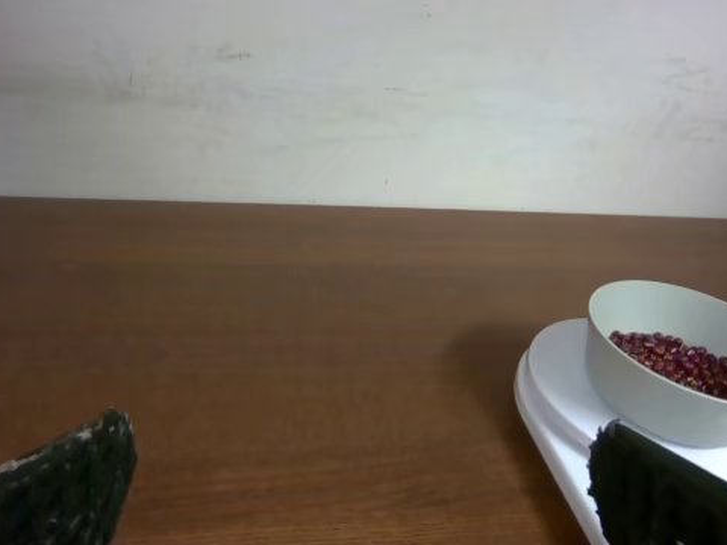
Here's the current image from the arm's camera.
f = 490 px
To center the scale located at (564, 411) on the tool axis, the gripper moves 115 millimeters to the right and 130 millimeters down.
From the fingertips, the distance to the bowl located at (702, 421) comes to 235 millimeters.
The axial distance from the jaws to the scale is 156 millimeters.
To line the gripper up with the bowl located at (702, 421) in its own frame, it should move 171 millimeters to the right and 107 millimeters down.
